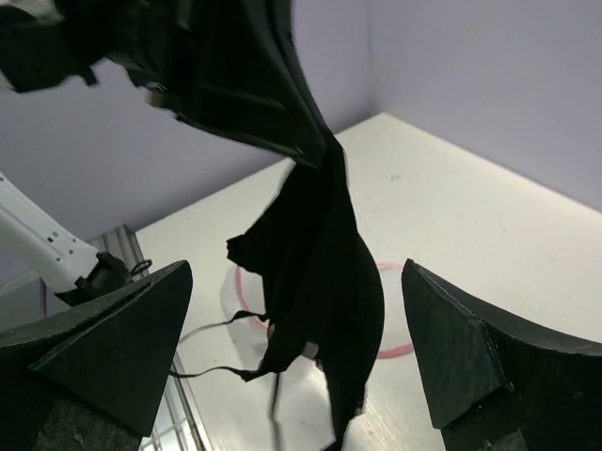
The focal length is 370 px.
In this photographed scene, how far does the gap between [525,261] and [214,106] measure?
1.790 feet

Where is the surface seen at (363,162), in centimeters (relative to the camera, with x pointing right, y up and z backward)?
(12.6, 14.1, -84.9)

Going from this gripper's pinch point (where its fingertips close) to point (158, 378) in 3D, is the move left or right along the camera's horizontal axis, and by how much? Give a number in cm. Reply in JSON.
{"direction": "left", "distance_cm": 4.3}

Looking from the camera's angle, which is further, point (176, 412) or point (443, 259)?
point (443, 259)

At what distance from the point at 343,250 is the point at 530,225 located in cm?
54.3

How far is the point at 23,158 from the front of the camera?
66.5cm

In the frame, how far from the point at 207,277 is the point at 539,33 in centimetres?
68.1

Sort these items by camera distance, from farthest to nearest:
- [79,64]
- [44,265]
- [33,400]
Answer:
1. [44,265]
2. [79,64]
3. [33,400]

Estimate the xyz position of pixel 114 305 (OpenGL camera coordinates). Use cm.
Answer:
(-5.1, -2.1, -9.6)

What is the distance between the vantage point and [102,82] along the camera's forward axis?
2.201 ft

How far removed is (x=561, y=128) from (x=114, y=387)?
0.73m

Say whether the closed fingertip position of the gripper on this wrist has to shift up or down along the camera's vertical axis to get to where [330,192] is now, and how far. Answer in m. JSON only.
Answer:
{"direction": "up", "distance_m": 0.036}

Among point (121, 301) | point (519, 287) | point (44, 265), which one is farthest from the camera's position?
point (519, 287)

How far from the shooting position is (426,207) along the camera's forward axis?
27.62 inches

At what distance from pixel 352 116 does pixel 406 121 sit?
0.15 metres

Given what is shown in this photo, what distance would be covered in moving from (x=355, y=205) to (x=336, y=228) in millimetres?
545

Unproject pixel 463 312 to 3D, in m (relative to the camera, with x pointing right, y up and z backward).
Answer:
(0.038, -0.022, -0.092)

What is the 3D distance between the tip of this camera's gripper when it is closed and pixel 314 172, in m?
0.07

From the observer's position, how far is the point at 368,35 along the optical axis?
2.995 feet

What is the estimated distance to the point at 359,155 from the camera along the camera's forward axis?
0.87 meters

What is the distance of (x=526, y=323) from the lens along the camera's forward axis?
0.284ft

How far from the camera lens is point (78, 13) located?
24.8cm

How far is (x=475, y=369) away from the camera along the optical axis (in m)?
0.08

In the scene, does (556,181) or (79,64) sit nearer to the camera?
(79,64)

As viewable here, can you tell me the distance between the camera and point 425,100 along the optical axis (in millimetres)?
850

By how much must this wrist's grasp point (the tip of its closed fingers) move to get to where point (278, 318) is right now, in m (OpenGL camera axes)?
(-0.014, -0.044, -0.096)
